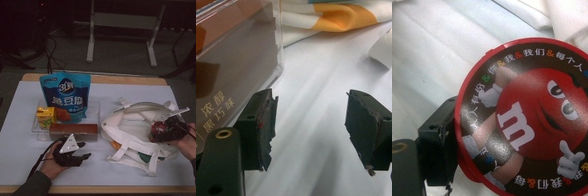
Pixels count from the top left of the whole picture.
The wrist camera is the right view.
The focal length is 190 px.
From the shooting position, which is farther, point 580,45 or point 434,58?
point 434,58

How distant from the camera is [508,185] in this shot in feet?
0.24

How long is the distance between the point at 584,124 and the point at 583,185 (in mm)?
24

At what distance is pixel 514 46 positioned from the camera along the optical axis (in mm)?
81

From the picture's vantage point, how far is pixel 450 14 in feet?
0.64

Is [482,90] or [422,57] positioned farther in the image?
[422,57]

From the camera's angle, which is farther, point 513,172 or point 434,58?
point 434,58

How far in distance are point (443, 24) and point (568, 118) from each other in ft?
0.53

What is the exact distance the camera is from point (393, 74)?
18.6 centimetres

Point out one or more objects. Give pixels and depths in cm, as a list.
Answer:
- round red candy tin (539,121): 7.5 cm
- white bag (392,60): 18.9 cm

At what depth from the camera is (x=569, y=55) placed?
78mm

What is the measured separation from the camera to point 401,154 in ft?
0.22

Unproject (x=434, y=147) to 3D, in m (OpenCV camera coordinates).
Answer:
(-0.020, 0.018, 0.073)

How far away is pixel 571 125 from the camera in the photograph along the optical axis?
0.240 feet

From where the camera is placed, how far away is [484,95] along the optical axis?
0.08 meters

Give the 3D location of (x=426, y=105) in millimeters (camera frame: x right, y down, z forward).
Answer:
(-54, 6, 172)

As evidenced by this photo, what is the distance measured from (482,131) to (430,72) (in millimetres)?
122

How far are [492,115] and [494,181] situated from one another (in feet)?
0.08
